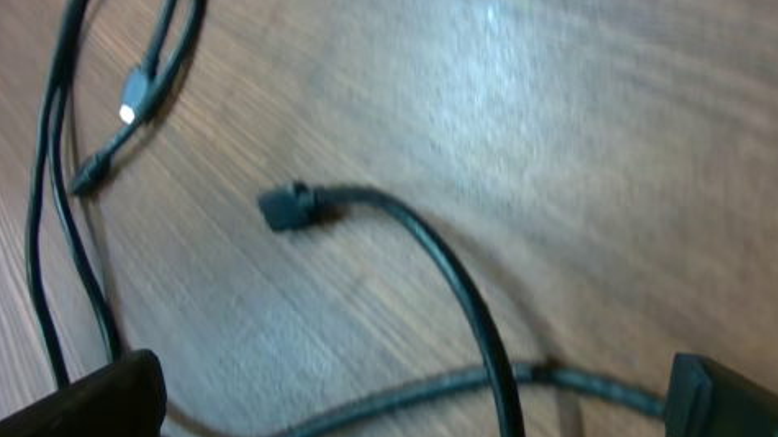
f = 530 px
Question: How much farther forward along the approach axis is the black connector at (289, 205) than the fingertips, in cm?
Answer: 8.6 centimeters

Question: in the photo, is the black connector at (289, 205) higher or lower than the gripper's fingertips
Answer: higher

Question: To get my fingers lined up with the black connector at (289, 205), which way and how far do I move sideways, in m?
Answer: 0.045 meters to the left

